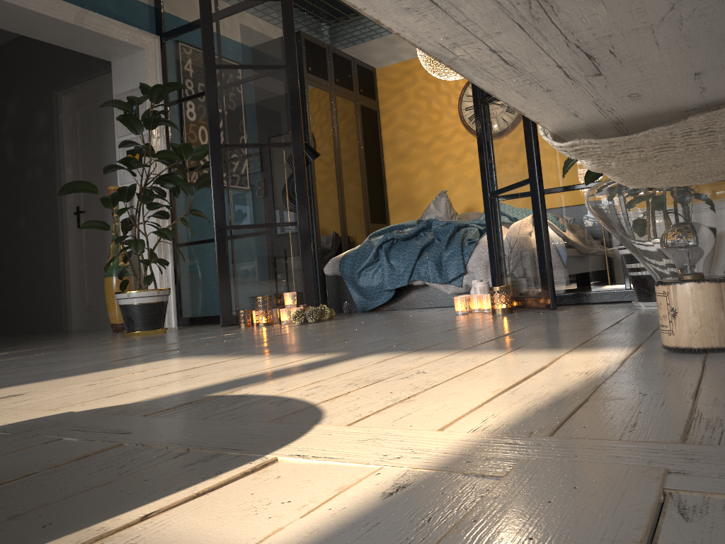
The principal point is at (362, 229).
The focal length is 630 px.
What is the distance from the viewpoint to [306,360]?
1932 millimetres

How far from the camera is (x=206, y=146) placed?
14.6 feet

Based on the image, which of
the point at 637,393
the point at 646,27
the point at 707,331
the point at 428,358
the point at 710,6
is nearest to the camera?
the point at 710,6

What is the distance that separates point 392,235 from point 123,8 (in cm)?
277

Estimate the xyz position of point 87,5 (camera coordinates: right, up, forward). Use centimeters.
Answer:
(-203, 165, 462)

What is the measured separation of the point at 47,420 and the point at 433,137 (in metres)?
5.85

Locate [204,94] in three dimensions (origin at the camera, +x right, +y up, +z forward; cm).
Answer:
(-123, 104, 486)

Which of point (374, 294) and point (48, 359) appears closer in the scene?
point (48, 359)

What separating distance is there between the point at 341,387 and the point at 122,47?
14.5 ft

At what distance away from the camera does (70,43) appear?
4791mm

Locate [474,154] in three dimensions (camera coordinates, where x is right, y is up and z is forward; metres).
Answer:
(1.17, 0.77, 6.53)

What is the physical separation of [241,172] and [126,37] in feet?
5.30

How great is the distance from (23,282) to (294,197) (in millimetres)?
3525

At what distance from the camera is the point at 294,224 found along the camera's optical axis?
14.1 feet

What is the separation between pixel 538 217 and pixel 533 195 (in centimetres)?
11

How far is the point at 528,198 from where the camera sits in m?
3.20

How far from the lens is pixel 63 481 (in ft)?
2.69

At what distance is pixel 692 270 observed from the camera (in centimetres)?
139

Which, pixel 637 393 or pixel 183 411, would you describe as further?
pixel 183 411

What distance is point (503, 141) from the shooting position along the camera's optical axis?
11.3 feet

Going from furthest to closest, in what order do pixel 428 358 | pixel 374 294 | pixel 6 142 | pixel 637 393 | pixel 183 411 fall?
pixel 6 142 > pixel 374 294 > pixel 428 358 > pixel 183 411 > pixel 637 393

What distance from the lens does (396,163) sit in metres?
6.99

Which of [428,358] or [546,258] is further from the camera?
[546,258]
